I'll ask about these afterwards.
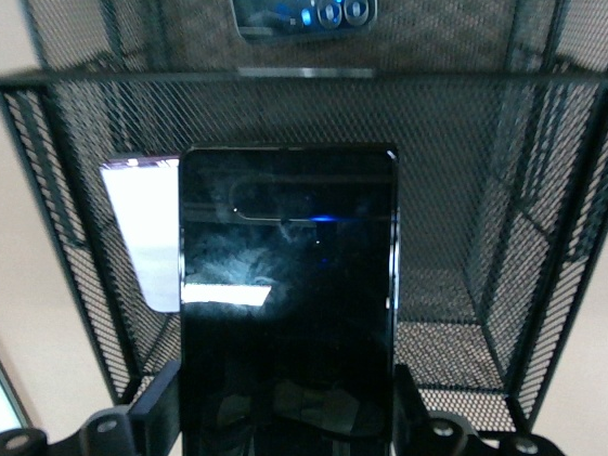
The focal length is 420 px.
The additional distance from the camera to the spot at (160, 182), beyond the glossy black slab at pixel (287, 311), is 5.1 cm.
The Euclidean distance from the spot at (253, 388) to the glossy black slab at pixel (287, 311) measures 2.9 cm.
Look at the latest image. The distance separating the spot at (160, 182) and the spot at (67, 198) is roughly 5.5 cm.
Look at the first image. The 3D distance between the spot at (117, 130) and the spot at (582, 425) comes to 54.1 cm.
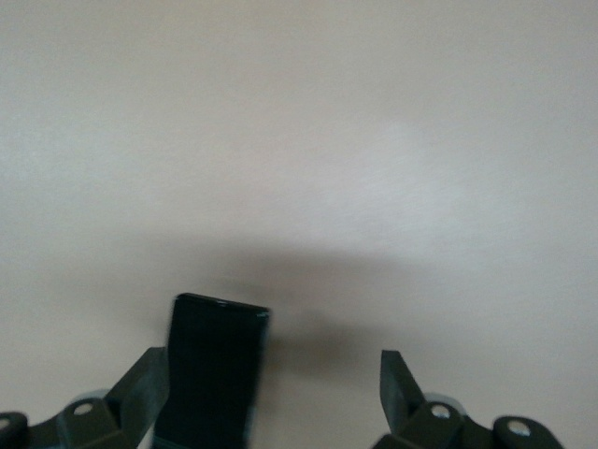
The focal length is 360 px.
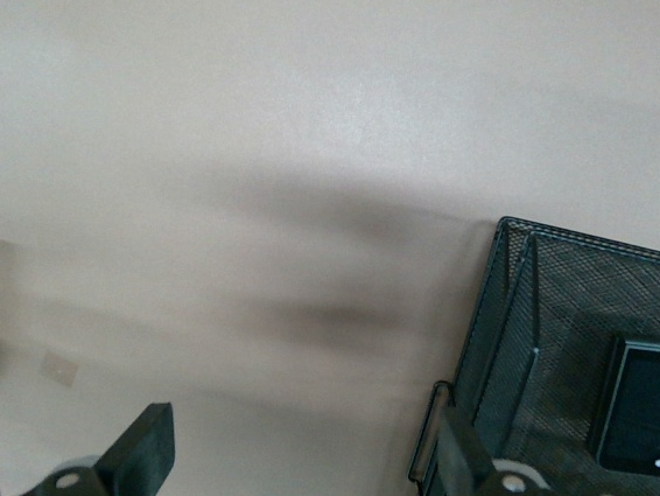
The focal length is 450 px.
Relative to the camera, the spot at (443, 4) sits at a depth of 30.0 cm.
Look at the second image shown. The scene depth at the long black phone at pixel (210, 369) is 24.6 cm.
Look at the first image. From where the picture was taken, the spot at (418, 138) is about 30.9 cm away.
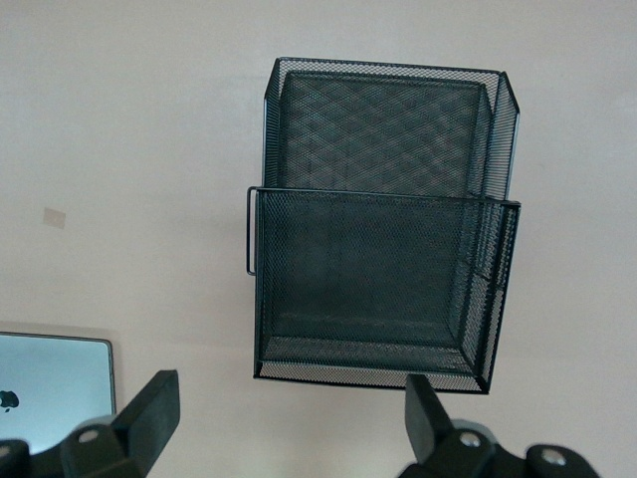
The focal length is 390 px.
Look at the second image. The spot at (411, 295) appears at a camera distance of 25.3 cm.
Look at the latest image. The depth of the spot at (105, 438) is 10.5 cm.
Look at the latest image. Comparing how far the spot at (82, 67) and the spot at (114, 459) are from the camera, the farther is the spot at (82, 67).
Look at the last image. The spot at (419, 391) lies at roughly 13.1 cm from the camera.
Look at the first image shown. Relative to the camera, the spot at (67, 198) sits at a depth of 20.6 cm.
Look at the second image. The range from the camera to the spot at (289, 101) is 26.6 cm.
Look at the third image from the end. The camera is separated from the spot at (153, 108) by 27.7 cm.
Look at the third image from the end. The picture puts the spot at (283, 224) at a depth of 26.4 cm.
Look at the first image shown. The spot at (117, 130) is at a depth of 22.1 cm.
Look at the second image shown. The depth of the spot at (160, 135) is 27.6 cm.
